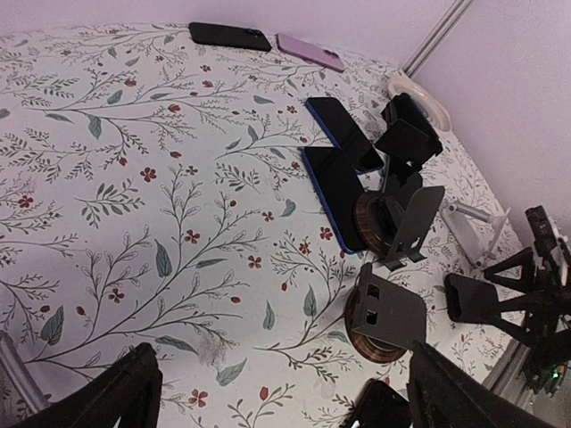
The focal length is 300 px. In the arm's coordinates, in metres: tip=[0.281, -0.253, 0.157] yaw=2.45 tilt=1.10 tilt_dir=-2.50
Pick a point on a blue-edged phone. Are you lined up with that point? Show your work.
Blue-edged phone: at (330, 113)
Spot straight below the gripper: (204, 376)
Error right in the picture ≈ 0.139 m
Error up in the picture ≈ 0.363 m
Picture right, in the arm's axes = (cos(yaw), sin(yaw)) = (cos(2.45), sin(2.45)) = (-0.770, 0.638)
Picture up, in the arm's axes = (-sin(yaw), cos(yaw)) = (-0.638, -0.770)
Move = error right × picture right + error up × picture up = 0.139 × (-0.770, 0.638) + 0.363 × (-0.638, -0.770) = (-0.339, -0.191) m
Target = tip + move = (0.281, -0.253) + (-0.339, -0.191) = (-0.058, -0.444) m
Length of the move = √((-0.339)² + (-0.191)²) = 0.389 m
Lined up (within 0.02 m)? 0.389 ≥ 0.02, so no
